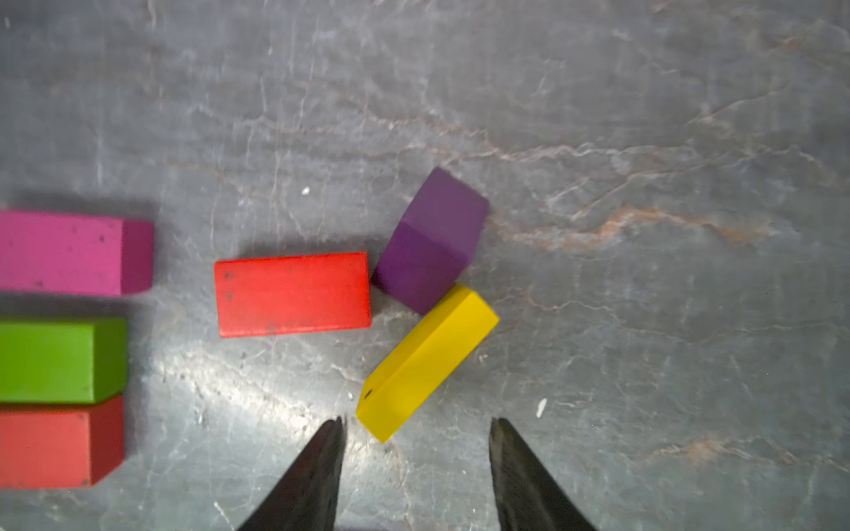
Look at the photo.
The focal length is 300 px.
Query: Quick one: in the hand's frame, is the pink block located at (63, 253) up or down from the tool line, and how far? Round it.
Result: up by 4 cm
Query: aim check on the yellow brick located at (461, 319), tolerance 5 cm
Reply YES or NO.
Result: YES
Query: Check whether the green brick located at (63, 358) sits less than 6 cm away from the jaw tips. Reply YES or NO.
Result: NO
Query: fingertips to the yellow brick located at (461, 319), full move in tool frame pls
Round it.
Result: right by 2 cm, up by 2 cm, forward by 3 cm
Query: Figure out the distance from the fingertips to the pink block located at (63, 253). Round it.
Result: 15 cm
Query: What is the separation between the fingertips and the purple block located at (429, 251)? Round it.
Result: 6 cm
